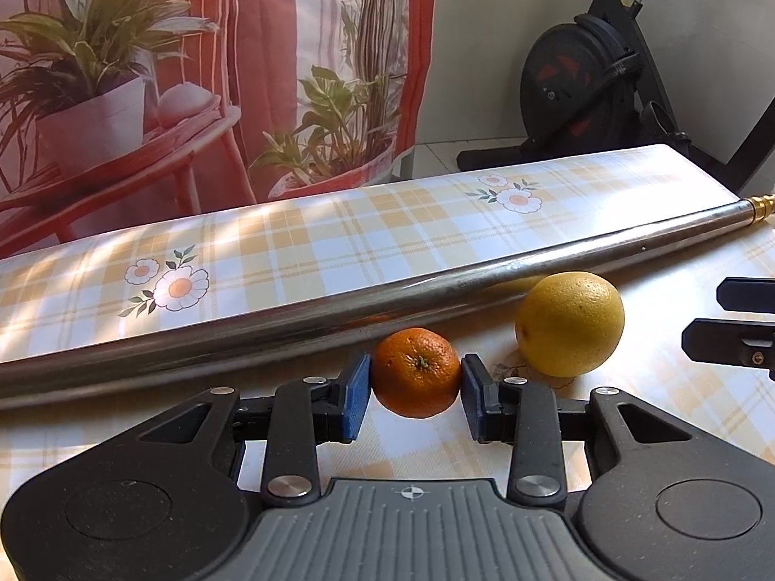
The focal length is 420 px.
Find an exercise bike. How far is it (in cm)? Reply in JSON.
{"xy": [591, 83], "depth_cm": 98.7}
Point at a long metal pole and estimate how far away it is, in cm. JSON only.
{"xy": [281, 332], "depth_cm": 19.2}
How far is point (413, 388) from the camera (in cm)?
13.1
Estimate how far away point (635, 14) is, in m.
0.82
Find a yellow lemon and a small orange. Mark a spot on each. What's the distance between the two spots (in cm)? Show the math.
Yellow lemon: pixel (569, 322), depth ≈ 18.6 cm
Small orange: pixel (416, 370), depth ≈ 13.2 cm
Difference across the image ≈ 7.2 cm
Depth difference = 18.6 − 13.2 = 5.4 cm
Straight-line distance = √(difference across the image² + depth difference²) = √(7.2² + 5.4²) = 9.0 cm
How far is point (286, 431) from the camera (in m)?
0.08
